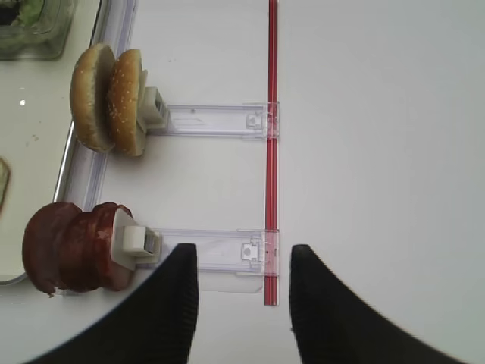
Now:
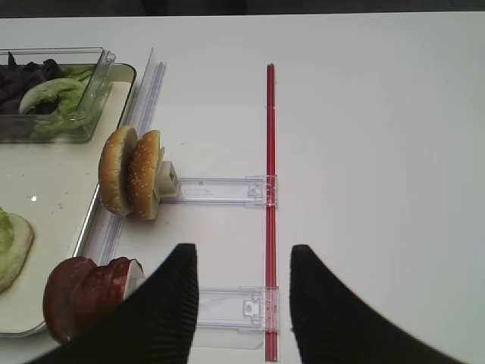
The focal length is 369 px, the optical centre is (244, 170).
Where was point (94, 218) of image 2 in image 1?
[73, 153]
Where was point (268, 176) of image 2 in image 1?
[269, 103]
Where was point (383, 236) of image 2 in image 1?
[396, 173]
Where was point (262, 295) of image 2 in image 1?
[261, 238]
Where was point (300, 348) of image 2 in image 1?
on the gripper
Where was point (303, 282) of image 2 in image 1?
on the gripper
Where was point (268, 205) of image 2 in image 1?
[269, 138]
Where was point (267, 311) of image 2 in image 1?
[266, 254]
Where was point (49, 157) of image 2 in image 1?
[16, 77]
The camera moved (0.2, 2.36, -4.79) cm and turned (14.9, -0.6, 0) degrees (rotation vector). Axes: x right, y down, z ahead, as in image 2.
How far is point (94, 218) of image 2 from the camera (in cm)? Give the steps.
Match in image 1: (73, 153)
Lens distortion: small
Corrected for the turn = (73, 153) rotated by (-14.9, 0.6, 0) degrees = (74, 250)
Disparity in y = 250 - 218 = 32 px
Pixels from centre = 250 - 170 = 80 px
Depth = (focal length * move down - pixels from centre * move ahead) / disparity = (369 * 2.36 - 80 * (-4.79)) / 32 = (870.84 - (-383.2)) / 32 = 1254.04 / 32 = 39.2 cm
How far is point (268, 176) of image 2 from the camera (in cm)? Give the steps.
Match in image 1: (269, 103)
Lens distortion: small
Corrected for the turn = (269, 103) rotated by (-14.9, 0.6, 0) degrees = (273, 200)
Disparity in y = 200 - 176 = 24 px
Pixels from centre = 200 - 170 = 30 px
Depth = (focal length * move down - pixels from centre * move ahead) / disparity = (369 * 2.36 - 30 * (-4.79)) / 24 = (870.84 - (-143.7)) / 24 = 1014.54 / 24 = 42.3 cm
